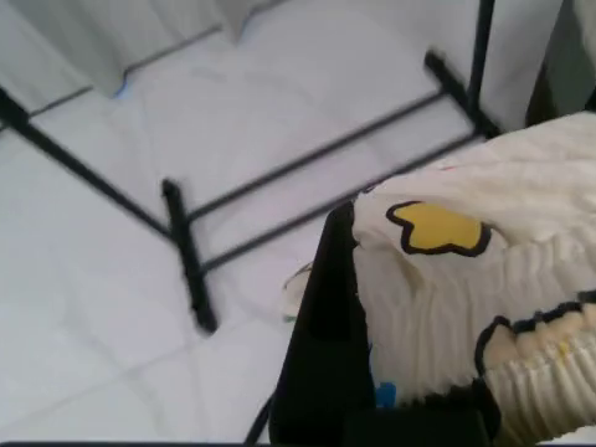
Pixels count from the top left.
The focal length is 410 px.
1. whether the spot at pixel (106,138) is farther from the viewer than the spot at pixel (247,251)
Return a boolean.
True
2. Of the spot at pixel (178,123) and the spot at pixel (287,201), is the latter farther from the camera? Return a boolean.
False
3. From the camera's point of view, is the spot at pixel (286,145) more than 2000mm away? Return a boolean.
False
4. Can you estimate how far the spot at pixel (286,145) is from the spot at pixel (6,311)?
Approximately 764mm
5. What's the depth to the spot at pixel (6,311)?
Approximately 984mm
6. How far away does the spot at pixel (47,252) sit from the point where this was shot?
Approximately 1036mm
